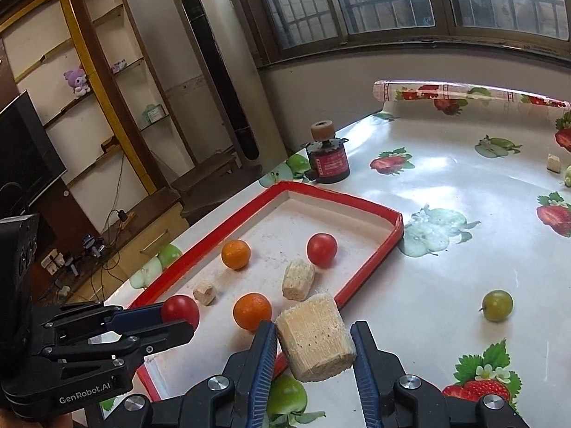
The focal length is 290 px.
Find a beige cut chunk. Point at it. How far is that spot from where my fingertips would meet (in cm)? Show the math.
Where the fingertips would meet: at (313, 334), depth ≈ 12.9 cm
Beige cut chunk: at (318, 347), depth ≈ 10.6 cm
Forward = object depth − fingertip depth = 10.6 − 12.9 = -2.3 cm
Right of the fingertips ≈ 0.1 cm
Down from the fingertips ≈ -0.1 cm
Total distance = √(forward² + right² + down²) = √((-2.3)² + 0.1² + (-0.1)²) = 2.3 cm
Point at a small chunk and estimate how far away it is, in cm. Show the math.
Pixel: (300, 272)
Opposite edges: (292, 300), (303, 260)
Apparent span = √((303 − 292)² + (300 − 260)²) = 41 px
True span ≈ 4.0 cm
Distance from the camera = focal length × true span ÷ apparent span = 290 × 4.0 ÷ 41 = 28.3 cm
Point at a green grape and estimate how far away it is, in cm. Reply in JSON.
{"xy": [495, 303], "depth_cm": 19.1}
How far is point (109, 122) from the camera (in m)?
1.41
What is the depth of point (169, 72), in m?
1.60
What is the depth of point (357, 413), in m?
0.19
